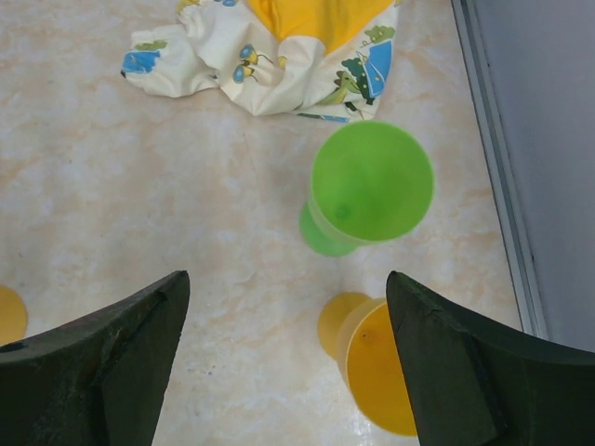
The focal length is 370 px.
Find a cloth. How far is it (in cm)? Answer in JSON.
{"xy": [309, 58], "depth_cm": 34.1}
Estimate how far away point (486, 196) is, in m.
0.42
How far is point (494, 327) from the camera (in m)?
0.09
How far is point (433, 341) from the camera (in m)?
0.10
